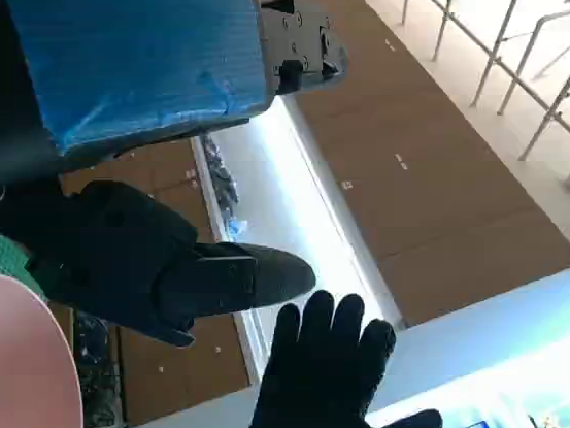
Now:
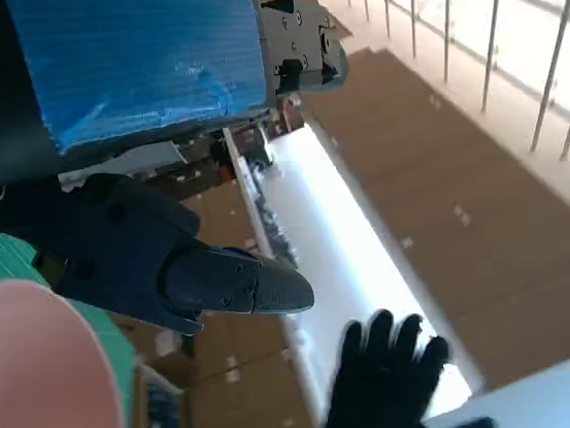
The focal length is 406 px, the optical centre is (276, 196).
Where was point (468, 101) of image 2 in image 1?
[421, 48]
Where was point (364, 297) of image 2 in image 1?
[298, 231]
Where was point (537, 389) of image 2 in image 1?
[449, 326]
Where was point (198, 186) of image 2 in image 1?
hidden
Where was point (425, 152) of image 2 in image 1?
[374, 95]
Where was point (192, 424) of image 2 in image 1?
[122, 349]
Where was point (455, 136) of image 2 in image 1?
[404, 82]
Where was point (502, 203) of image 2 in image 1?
[440, 153]
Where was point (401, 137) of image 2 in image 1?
[352, 78]
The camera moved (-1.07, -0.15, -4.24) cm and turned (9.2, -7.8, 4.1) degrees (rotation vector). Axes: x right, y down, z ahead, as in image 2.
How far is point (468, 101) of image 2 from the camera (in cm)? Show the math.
Match in image 1: (421, 48)
Lens distortion: small
With the camera's turn undone = (421, 48) rotated by (-9.2, 7.8, -4.1) degrees = (469, 100)
Disparity in x = 469 - 468 = 1 px, too small to triangulate
Estimated depth ≈ 300.9 cm
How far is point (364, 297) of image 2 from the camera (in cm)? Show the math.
Match in image 1: (298, 231)
Lens distortion: small
With the camera's turn undone = (298, 231) rotated by (-9.2, 7.8, -4.1) degrees = (361, 296)
Disparity in x = 361 - 364 = -3 px, too small to triangulate
Estimated depth ≈ 214.3 cm
